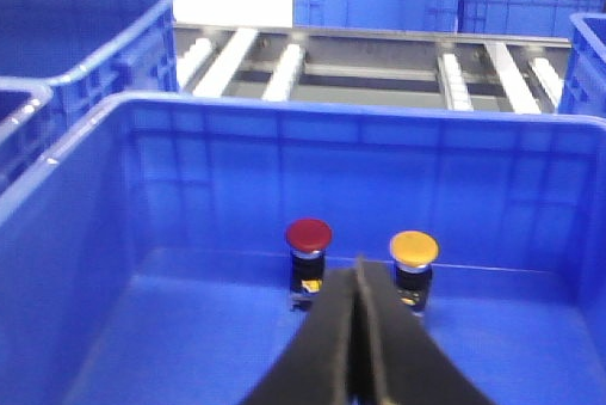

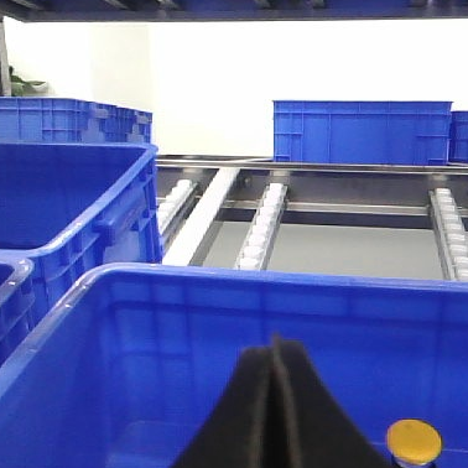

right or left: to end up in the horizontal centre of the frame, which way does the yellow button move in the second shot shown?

left

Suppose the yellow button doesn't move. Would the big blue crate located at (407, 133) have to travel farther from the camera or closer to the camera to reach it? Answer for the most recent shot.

closer

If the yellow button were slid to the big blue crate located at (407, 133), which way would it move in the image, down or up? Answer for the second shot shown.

up

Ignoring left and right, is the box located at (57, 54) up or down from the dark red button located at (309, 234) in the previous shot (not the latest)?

up

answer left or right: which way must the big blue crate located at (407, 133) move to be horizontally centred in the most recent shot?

left

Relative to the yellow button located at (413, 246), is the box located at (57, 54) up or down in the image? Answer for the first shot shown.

up

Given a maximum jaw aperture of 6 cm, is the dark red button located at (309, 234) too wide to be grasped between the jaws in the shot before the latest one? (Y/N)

N

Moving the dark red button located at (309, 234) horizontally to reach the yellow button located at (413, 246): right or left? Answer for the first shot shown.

right

